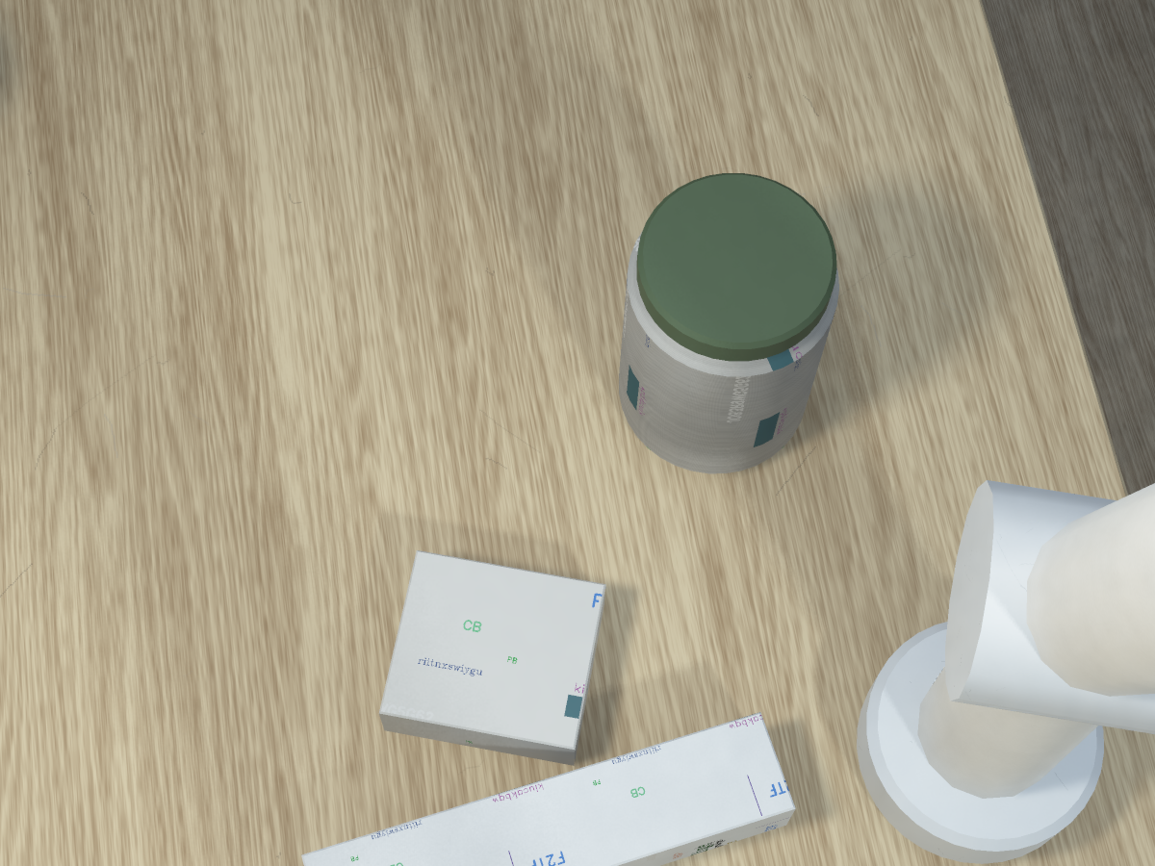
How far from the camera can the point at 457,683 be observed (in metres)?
0.79

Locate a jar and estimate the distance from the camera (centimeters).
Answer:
(725,321), 74.2 centimeters

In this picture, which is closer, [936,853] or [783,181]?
[936,853]

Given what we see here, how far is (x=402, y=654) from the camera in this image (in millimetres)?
791

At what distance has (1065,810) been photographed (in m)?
0.77

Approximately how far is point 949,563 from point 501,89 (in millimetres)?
314

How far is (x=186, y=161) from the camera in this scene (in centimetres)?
91.6

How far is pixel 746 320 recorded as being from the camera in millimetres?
743

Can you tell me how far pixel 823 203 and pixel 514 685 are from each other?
0.28 meters

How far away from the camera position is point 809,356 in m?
0.77

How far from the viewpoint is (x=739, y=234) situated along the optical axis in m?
0.76

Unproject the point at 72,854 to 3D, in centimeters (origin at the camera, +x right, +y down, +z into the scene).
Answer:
(-20.7, 17.3, 78.8)

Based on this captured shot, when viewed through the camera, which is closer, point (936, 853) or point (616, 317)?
point (936, 853)

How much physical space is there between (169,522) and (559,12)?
0.32m

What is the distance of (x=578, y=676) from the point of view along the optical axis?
2.588 feet

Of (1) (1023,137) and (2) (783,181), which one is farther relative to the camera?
(1) (1023,137)

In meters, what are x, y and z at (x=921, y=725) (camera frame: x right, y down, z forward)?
(0.138, 0.117, 0.770)

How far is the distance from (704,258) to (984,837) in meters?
0.26
